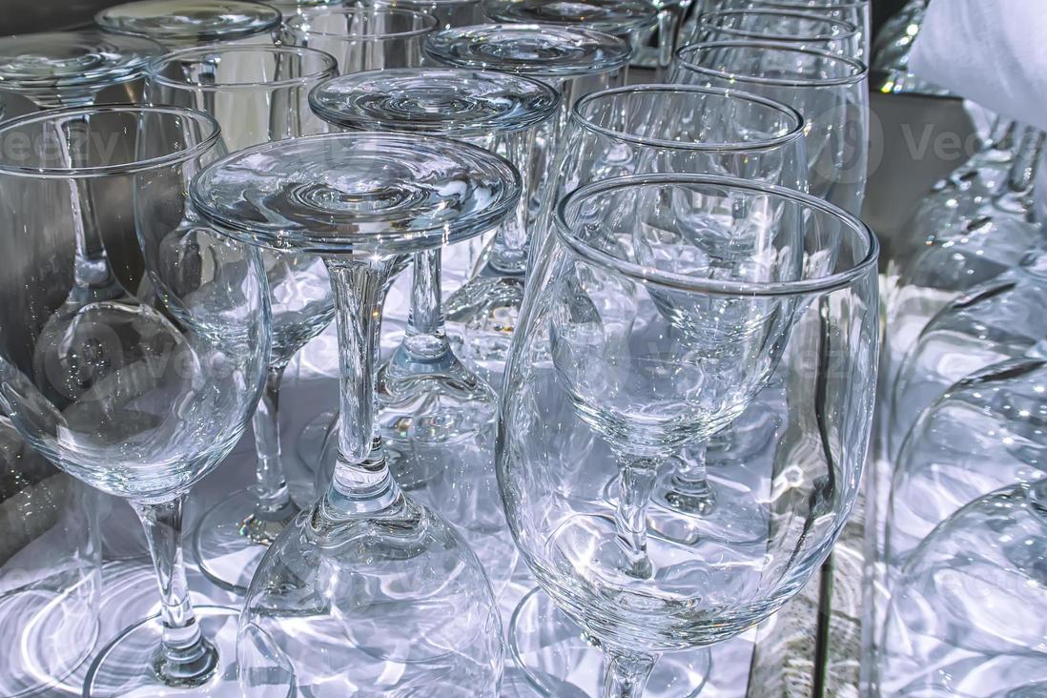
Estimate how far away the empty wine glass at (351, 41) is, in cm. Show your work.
Edge pixels: (284, 29), (435, 29)
Physical size ≈ 8.2 cm
Size in pixels = 435 - 284 = 151 px
Focal length ≈ 960 px
Distance from the camera = focal length × physical size / size in pixels = 960 × 8.2 / 151 = 52.1 cm
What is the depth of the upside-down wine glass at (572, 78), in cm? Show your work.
Edge pixels: (603, 32), (468, 364)
Physical size ≈ 18.9 cm
Size in pixels = √((603 - 468)² + (364 - 32)²) = 358 px
Distance from the camera = focal length × physical size / size in pixels = 960 × 18.9 / 358 = 50.7 cm
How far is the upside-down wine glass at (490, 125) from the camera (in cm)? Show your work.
Edge pixels: (310, 103), (559, 103)
Physical size ≈ 11.4 cm
Size in pixels = 559 - 310 = 249 px
Distance from the camera = focal length × physical size / size in pixels = 960 × 11.4 / 249 = 44.0 cm
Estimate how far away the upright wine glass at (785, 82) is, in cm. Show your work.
Edge pixels: (674, 59), (861, 212)
Physical size ≈ 11.3 cm
Size in pixels = √((861 - 674)² + (212 - 59)²) = 242 px
Distance from the camera = focal length × physical size / size in pixels = 960 × 11.3 / 242 = 44.8 cm
